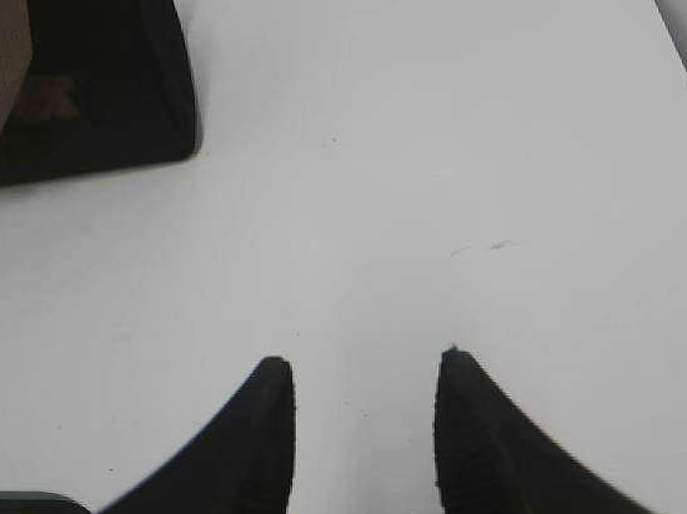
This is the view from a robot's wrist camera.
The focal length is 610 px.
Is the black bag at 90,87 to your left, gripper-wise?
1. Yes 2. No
1
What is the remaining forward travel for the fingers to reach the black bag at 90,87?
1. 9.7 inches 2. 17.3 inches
1
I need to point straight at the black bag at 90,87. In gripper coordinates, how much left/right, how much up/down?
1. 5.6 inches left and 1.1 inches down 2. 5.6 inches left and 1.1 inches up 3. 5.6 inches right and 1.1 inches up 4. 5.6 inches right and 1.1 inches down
2
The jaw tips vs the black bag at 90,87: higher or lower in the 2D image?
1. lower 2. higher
1
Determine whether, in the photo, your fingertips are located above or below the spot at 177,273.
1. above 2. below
2
